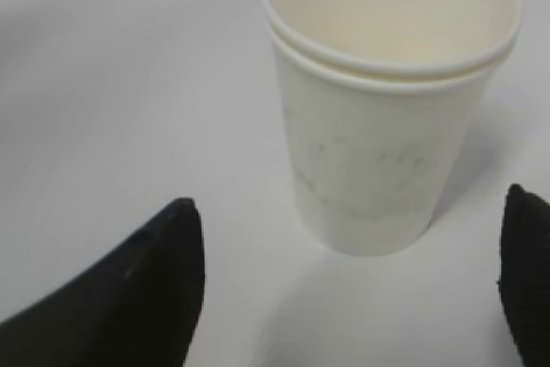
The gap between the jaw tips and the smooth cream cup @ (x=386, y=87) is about 4.0 centimeters.
